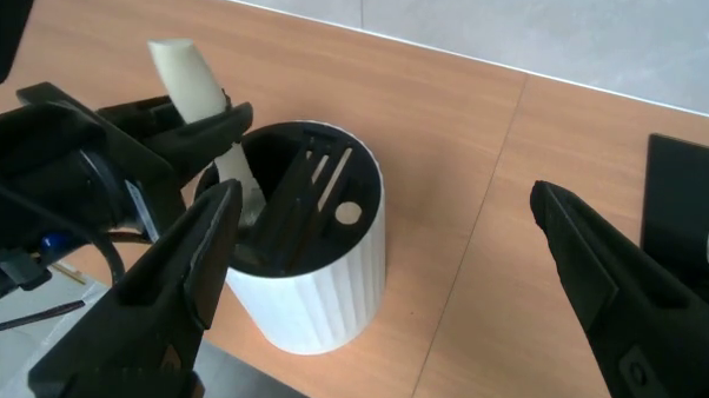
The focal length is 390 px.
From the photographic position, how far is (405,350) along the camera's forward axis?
1.267ft

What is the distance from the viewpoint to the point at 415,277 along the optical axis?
1.410ft

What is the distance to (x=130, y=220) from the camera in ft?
0.714

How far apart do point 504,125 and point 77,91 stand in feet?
2.332

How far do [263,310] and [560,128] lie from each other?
1.551ft

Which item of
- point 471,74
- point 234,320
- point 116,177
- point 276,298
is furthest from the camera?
point 471,74

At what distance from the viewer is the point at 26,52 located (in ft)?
2.465

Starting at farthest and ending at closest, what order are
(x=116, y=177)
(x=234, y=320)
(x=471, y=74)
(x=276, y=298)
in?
1. (x=471, y=74)
2. (x=234, y=320)
3. (x=276, y=298)
4. (x=116, y=177)

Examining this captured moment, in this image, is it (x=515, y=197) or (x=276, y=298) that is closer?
(x=276, y=298)

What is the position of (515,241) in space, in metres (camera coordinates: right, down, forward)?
(0.188, 0.050, 0.446)

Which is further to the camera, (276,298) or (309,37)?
(309,37)

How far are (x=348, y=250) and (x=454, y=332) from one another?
18.2 cm

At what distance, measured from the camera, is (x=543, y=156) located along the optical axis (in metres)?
0.516

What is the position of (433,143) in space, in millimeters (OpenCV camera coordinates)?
(112, -79, 541)

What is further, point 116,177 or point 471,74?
point 471,74

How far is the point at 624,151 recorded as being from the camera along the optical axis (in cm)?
51.2

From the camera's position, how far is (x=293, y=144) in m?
0.336

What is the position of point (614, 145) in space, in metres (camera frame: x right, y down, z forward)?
(0.357, -0.074, 0.519)

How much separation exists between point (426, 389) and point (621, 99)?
51.1 cm

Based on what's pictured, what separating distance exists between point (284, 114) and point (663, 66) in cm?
53.7

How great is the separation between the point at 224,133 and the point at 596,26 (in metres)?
0.519

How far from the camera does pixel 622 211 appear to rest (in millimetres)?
459

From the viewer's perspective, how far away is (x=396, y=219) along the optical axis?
47.4 centimetres
